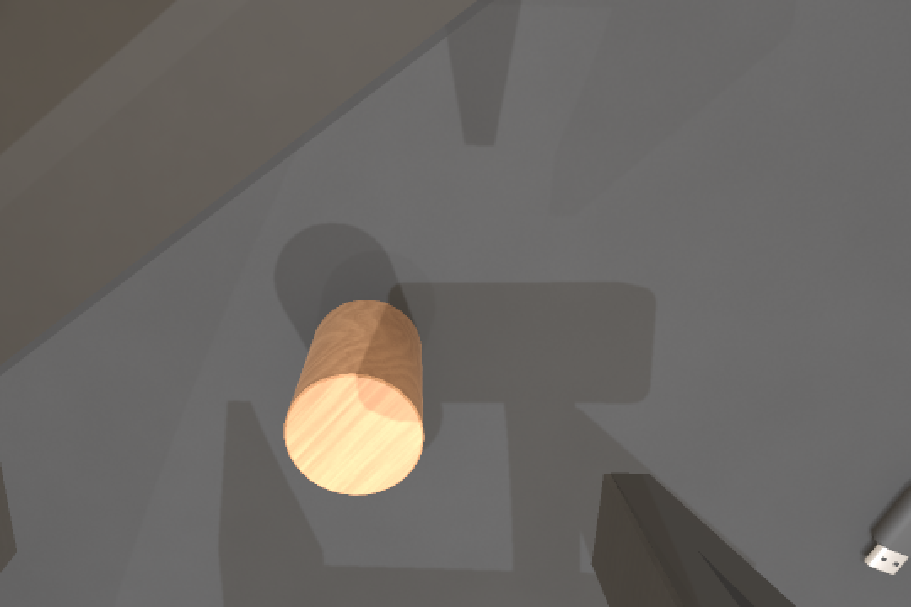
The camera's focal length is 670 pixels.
**From the tips of the fingers, how far forward along the approach axis is the plug at (901,531), in cm? No need to be exact. Leave out the unit.**
7

**Forward distance along the approach axis, fingertips to the cylinder at (358,400), in cm? No need to be exact. Leave out the unit.**
4

**What 3D move, in the hand's own frame, puts the fingertips on pixel (490,73), in cm? No need to be exact.**
right 3, up 5 and forward 8

**Is the plug at (901,531) rightward of where the gripper currently is?**
Yes.

**Where do I need to move, side to side and up and down, to be pointing at pixel (717,137), in cm? No need to be exact.**
right 8 and up 4

**Q: how far are the fingertips from pixel (864,469), in cm? No need to be exact. Leave out the unit.**
16

**Seen from my wrist camera, is the plug at (901,531) above or below my line, and how far, in cm? No need to be exact.**
down 6

**What is the remaining forward travel for the fingers to reach pixel (717,137), in cm? No need to be exact. Leave out the unit.**
8

